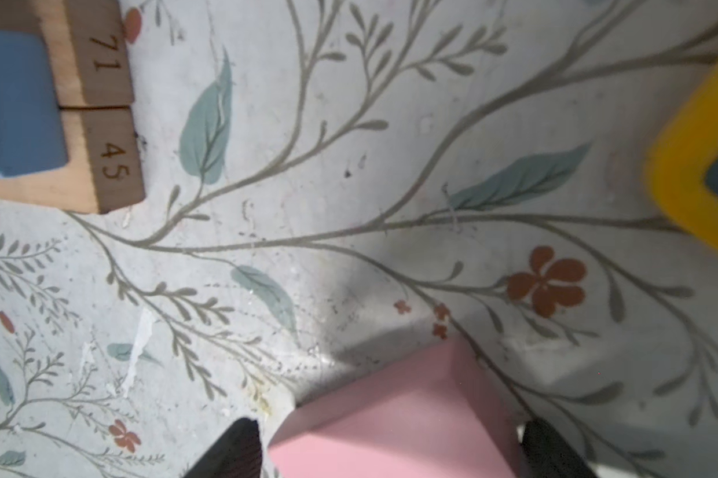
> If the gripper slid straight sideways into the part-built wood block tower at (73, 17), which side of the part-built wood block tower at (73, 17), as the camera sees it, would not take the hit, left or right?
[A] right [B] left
B
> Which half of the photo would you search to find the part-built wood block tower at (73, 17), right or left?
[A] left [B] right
A
